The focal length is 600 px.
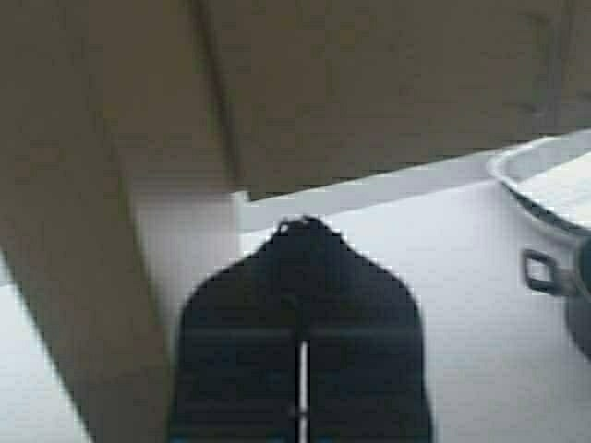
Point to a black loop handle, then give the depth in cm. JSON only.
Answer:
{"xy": [544, 273], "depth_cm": 87.7}

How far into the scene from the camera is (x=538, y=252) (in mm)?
899

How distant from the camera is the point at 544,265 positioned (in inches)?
34.91

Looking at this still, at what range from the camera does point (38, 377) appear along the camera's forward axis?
75.5 cm

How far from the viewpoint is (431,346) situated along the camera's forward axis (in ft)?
2.528

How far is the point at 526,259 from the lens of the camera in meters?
0.893

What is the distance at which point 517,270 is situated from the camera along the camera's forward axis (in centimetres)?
87.7
